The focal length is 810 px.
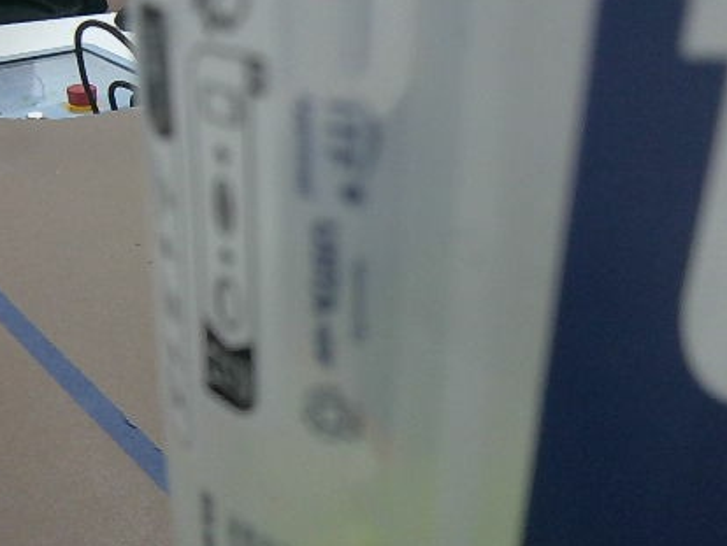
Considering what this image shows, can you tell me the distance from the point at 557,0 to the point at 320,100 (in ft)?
0.07

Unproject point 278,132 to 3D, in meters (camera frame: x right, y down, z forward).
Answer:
(-0.008, -0.013, 0.077)

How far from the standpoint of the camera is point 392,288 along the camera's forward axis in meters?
0.08

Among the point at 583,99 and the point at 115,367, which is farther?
the point at 115,367

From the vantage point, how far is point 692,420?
8.2 centimetres

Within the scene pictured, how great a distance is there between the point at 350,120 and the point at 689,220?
0.03 m

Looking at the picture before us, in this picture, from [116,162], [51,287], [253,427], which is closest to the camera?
[253,427]

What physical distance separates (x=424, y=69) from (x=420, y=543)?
50 mm

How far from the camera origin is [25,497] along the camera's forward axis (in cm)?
27.7

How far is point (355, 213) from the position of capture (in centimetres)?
7.7

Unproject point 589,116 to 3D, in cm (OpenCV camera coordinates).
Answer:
(2.0, -1.4, 7.1)

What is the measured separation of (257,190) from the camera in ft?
0.27

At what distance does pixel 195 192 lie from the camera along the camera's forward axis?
3.47 inches

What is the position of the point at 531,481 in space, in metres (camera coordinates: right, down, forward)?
(0.017, 0.021, 0.083)

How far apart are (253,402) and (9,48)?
1047mm

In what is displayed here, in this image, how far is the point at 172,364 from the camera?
0.357 ft

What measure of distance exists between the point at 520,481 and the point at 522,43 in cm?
4.4

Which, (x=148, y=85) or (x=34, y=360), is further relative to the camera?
(x=34, y=360)

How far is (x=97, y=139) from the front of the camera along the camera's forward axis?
549 mm

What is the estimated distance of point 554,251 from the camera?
7.5 cm

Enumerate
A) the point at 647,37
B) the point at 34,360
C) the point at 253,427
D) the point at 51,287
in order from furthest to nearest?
the point at 51,287 > the point at 34,360 > the point at 253,427 > the point at 647,37

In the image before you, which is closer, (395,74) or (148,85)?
(395,74)

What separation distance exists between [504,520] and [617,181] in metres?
0.04
